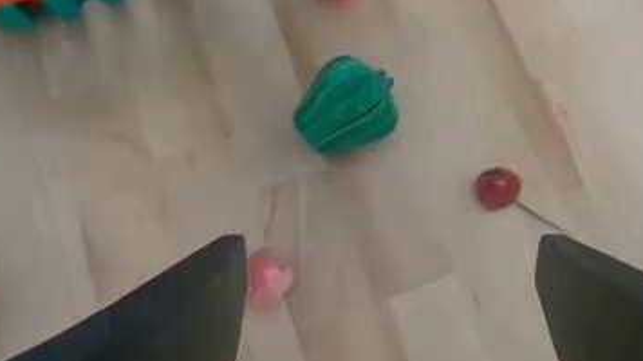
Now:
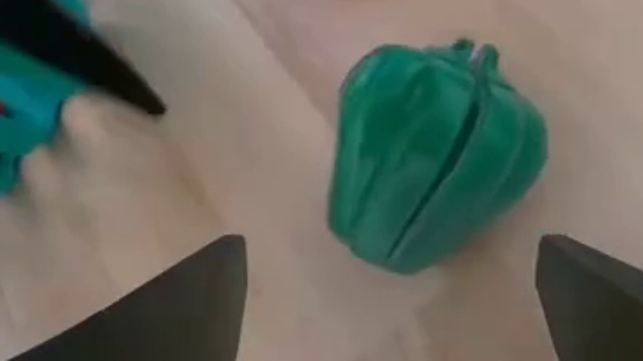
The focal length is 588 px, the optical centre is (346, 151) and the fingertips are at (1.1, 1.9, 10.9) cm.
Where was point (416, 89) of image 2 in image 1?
[362, 81]
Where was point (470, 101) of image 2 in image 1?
[379, 97]
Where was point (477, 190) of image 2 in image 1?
[362, 133]
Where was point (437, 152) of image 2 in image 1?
[358, 111]
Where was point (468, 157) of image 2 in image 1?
[367, 118]
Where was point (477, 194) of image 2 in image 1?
[361, 134]
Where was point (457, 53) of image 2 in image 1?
[380, 75]
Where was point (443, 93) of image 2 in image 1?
[372, 89]
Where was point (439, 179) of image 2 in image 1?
[352, 121]
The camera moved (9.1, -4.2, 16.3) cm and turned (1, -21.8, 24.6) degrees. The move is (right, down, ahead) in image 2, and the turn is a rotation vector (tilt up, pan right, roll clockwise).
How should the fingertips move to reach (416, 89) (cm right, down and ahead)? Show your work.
Same point in image 1: (362, 81)
Lens distortion: small
Corrected for the turn = (362, 81) rotated by (-1, 21.8, -24.6) degrees = (560, 36)
Shift in x = 560 - 416 = 144 px
Pixels from centre = 560 - 346 = 214 px
Depth = (focal length × move right - pixels from centre × move ahead) / shift = (588 × 9.1 - 214 × 16.3) / 144 = (5350.8 - 3488.2) / 144 = 1862.6 / 144 = 12.9 cm
Right of the camera = (x - centre x) × depth / focal length = (416 - 346) × 12.9 / 588 = 1.5 cm
Down from the camera = (y - centre y) × depth / focal length = (89 - 151) × 12.9 / 588 = -1.4 cm
Offset = (right, down, depth) - fingertips = (1.5, -1.4, 12.9) - (1.1, 1.9, 10.9) = (0.4, -3.3, 2.0) cm
Would the fingertips close on that exact spot? no
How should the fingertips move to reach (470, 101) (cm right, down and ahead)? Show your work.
Same point in image 1: (379, 97)
Lens distortion: small
Corrected for the turn = (379, 97) rotated by (-1, 21.8, -24.6) degrees = (585, 42)
Shift in x = 585 - 470 = 115 px
Pixels from centre = 585 - 346 = 239 px
Depth = (focal length × move right - pixels from centre × move ahead) / shift = (588 × 9.1 - 239 × 16.3) / 115 = (5350.8 - 3895.7) / 115 = 1455.1 / 115 = 12.7 cm
Right of the camera = (x - centre x) × depth / focal length = (470 - 346) × 12.7 / 588 = 2.7 cm
Down from the camera = (y - centre y) × depth / focal length = (101 - 151) × 12.7 / 588 = -1.1 cm
Offset = (right, down, depth) - fingertips = (2.7, -1.1, 12.7) - (1.1, 1.9, 10.9) = (1.6, -3.0, 1.8) cm
Would the fingertips close on that exact spot? no
